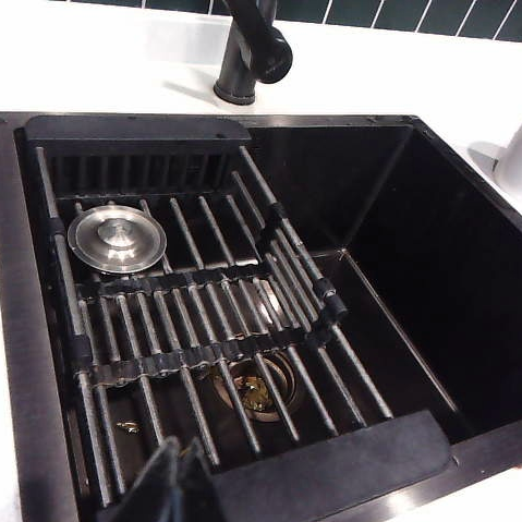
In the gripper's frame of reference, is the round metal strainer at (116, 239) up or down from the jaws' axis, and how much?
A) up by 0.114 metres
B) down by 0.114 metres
B) down by 0.114 metres
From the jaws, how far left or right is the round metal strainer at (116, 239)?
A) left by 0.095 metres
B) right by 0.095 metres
A) left by 0.095 metres
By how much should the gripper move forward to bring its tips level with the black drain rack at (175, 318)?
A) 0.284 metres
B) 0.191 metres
A) 0.284 metres
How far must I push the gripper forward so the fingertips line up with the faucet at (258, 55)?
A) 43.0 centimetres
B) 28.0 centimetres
A) 43.0 centimetres
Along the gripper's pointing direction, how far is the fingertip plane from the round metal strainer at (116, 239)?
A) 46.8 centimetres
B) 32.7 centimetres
B) 32.7 centimetres
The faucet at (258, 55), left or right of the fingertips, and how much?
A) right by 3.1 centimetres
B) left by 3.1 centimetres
A) right by 3.1 centimetres
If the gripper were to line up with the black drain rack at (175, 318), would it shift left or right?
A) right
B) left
B) left
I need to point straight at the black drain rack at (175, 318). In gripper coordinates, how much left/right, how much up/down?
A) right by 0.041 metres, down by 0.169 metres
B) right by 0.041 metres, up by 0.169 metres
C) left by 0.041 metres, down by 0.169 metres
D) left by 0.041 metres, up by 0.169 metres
C) left by 0.041 metres, down by 0.169 metres
